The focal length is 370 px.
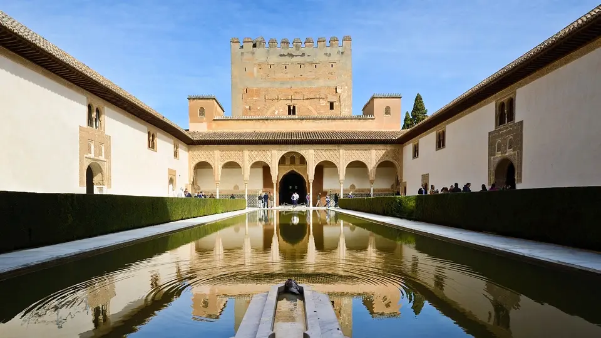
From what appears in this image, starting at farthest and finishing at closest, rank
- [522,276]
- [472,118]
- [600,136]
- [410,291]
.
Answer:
[472,118] → [600,136] → [522,276] → [410,291]

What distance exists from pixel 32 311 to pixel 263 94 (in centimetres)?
2997

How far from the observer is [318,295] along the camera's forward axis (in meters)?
2.97

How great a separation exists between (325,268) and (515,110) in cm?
1026

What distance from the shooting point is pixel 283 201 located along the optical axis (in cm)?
2919

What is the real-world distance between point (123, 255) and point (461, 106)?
13.9 m

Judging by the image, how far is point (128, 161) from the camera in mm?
14844

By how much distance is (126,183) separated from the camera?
1467 centimetres

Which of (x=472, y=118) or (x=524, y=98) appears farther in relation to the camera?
(x=472, y=118)

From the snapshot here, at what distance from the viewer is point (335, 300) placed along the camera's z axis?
3.09 meters

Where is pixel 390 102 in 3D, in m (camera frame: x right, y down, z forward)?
(6.54, -4.78, 27.08)

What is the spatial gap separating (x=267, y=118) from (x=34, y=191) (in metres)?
18.8

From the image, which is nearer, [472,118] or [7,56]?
[7,56]

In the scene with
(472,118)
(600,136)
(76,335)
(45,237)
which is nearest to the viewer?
(76,335)

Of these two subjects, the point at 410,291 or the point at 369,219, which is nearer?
the point at 410,291

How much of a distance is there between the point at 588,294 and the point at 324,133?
22292 millimetres

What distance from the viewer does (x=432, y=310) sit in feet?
9.42

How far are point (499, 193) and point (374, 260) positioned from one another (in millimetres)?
4113

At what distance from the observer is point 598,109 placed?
829cm

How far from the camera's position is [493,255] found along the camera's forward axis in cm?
550

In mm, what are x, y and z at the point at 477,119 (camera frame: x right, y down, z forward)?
(6725, -1869, 14234)

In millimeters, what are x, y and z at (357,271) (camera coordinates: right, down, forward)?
(643, 1148, 4199)

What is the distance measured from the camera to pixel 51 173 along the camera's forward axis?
1007cm
